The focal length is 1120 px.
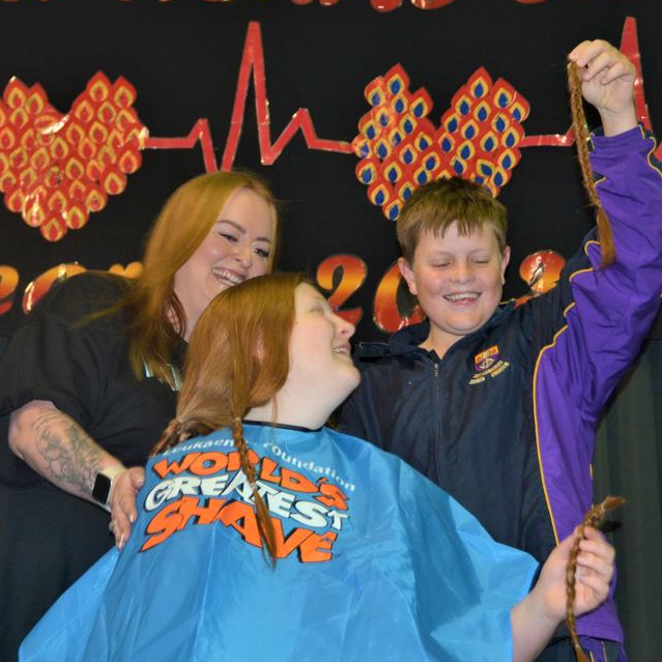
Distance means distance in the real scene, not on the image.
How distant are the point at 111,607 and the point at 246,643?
28cm

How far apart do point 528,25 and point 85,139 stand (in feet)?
4.19

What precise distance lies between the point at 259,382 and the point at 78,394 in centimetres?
41

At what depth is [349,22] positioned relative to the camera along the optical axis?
3092 millimetres

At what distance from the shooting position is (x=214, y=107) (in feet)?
10.2

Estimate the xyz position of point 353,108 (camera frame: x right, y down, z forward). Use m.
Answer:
(0.06, -0.61, 3.06)

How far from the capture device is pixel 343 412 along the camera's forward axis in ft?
7.23

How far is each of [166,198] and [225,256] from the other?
0.83m

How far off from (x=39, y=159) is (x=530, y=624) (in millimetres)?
2138

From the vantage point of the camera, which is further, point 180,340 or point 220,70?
point 220,70

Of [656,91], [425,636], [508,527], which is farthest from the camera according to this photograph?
[656,91]

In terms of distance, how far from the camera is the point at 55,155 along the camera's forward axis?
10.5 feet

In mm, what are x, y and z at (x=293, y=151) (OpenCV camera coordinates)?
(-102, -490, 3053)

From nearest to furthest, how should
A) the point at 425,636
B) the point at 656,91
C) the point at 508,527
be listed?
the point at 425,636 < the point at 508,527 < the point at 656,91

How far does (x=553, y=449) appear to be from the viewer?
6.58ft

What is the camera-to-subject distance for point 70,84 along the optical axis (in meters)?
3.19

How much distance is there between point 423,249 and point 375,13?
1105mm

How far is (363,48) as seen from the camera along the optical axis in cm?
308

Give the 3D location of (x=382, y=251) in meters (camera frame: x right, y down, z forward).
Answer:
(0.14, -0.21, 2.97)

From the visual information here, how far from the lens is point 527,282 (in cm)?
291

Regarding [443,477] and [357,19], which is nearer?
[443,477]

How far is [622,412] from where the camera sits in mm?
3020

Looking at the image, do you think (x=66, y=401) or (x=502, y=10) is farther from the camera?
(x=502, y=10)
